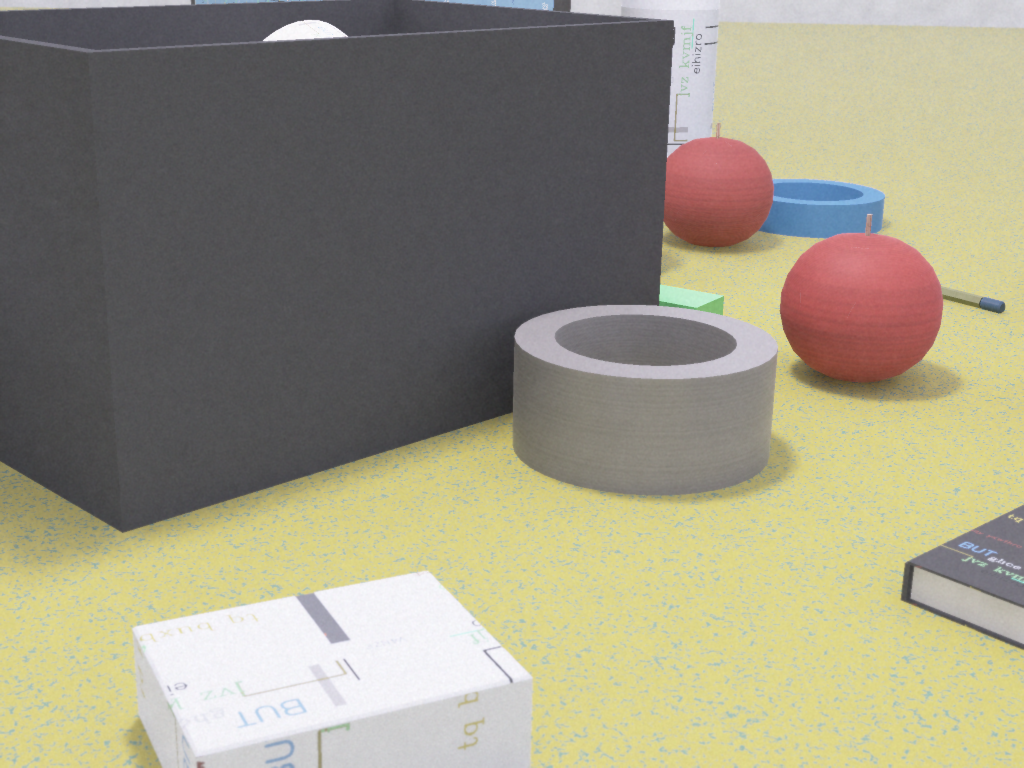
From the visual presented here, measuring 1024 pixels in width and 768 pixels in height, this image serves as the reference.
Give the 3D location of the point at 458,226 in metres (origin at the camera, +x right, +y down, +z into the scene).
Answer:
(-0.022, -0.066, 0.598)

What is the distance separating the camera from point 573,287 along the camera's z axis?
0.659m

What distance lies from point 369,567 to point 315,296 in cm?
11.8

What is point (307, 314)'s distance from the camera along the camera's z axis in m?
0.552

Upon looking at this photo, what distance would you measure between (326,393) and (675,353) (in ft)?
0.528

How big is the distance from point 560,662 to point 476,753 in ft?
0.228

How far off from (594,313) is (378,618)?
265 millimetres

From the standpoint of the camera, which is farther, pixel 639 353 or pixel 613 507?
pixel 639 353

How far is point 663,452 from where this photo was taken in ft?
1.815

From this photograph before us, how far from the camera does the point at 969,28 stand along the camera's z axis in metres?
3.130

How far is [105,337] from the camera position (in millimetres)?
494

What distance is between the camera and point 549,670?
0.427m

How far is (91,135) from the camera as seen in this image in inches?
18.59

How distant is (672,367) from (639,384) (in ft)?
0.067

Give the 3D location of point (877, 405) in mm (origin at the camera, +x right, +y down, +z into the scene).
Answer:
(171, 10, 668)

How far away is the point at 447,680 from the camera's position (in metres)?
0.365

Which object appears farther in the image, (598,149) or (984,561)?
(598,149)

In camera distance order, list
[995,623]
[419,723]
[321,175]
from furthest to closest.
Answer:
[321,175], [995,623], [419,723]

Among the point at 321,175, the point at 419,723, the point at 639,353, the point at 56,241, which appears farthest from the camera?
the point at 639,353

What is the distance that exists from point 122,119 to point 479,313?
0.631ft

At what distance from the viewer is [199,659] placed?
1.224 ft

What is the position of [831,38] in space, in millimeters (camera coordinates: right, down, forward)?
(624, -675, 2785)

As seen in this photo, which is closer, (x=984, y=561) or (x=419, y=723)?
(x=419, y=723)
